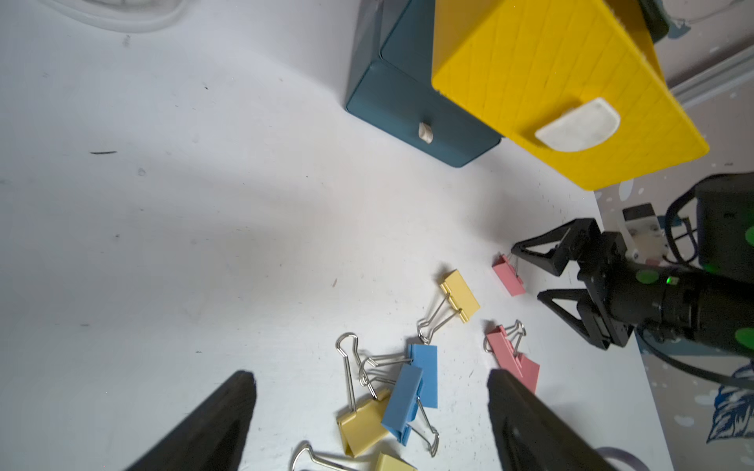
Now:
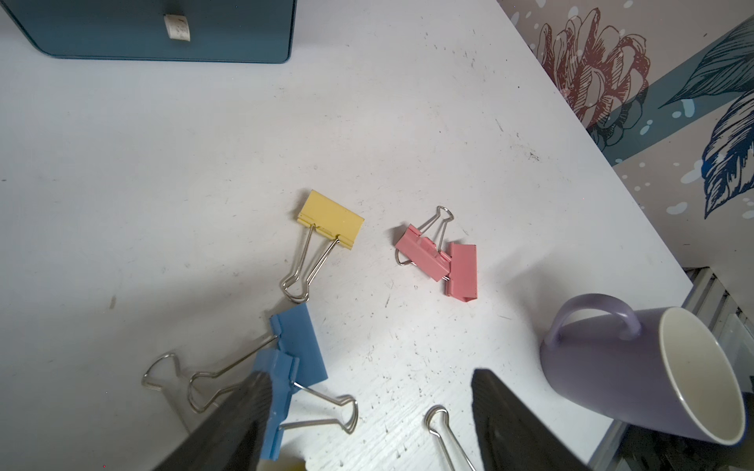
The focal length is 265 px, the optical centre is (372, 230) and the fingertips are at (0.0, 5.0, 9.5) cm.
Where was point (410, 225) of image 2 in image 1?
[501, 325]
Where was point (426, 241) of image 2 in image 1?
[508, 343]
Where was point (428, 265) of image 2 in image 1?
[506, 362]
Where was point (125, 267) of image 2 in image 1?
[345, 263]
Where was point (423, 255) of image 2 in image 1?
[507, 353]
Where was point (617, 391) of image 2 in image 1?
out of view
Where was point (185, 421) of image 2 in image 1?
[350, 386]
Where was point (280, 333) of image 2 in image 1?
[413, 359]
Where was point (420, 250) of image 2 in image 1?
[505, 348]
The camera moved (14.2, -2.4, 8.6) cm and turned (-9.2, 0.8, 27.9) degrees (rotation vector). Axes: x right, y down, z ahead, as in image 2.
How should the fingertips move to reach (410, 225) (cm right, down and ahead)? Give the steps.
Match in image 1: (501, 325)
Lens distortion: small
Corrected for the turn = (501, 325) rotated by (9.2, -0.8, -27.9) degrees = (512, 213)
Disparity in x = 512 - 410 = 102 px
Pixels from centre = 512 - 372 = 140 px
Depth = (focal length * move right - pixels from centre * move ahead) / disparity = (265 * 14.2 - 140 * 8.6) / 102 = (3763 - 1204) / 102 = 2559 / 102 = 25.1 cm
Right of the camera = (x - centre x) * depth / focal length = (410 - 372) * 25.1 / 265 = 3.6 cm
Down from the camera = (y - centre y) * depth / focal length = (225 - 230) * 25.1 / 265 = -0.5 cm
Offset = (right, down, depth) - fingertips = (3.6, -0.5, 25.1) - (0.0, 5.0, 9.5) = (3.6, -5.5, 15.6) cm
Between the fingers? no
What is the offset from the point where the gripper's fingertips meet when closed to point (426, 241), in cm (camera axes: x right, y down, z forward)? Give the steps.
Match in image 1: (508, 343)
Lens distortion: small
Corrected for the turn = (508, 343) rotated by (9.2, -0.8, -27.9) degrees = (525, 225)
Disparity in x = 525 - 426 = 99 px
Pixels from centre = 525 - 372 = 153 px
Depth = (focal length * move right - pixels from centre * move ahead) / disparity = (265 * 14.2 - 153 * 8.6) / 99 = (3763 - 1315.8) / 99 = 2447.2 / 99 = 24.7 cm
Right of the camera = (x - centre x) * depth / focal length = (426 - 372) * 24.7 / 265 = 5.0 cm
Down from the camera = (y - centre y) * depth / focal length = (241 - 230) * 24.7 / 265 = 1.0 cm
Offset = (right, down, depth) - fingertips = (5.0, 1.0, 24.7) - (0.0, 5.0, 9.5) = (5.0, -4.0, 15.2) cm
Between the fingers? no
